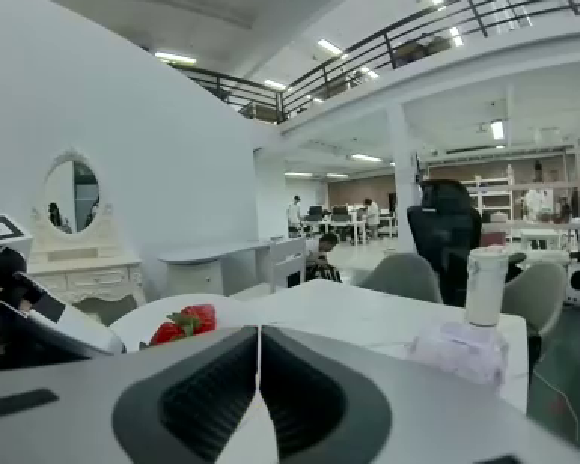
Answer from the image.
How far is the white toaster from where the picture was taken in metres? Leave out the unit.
No white toaster visible

